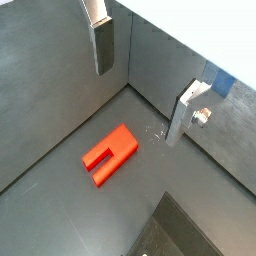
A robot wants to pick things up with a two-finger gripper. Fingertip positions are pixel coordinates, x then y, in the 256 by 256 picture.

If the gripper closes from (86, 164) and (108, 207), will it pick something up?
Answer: No

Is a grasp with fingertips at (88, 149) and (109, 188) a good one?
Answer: Yes

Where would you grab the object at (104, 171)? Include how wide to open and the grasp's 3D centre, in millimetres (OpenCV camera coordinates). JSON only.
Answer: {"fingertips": [[97, 139], [128, 172]], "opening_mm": 86, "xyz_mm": [-26, 40, 315]}

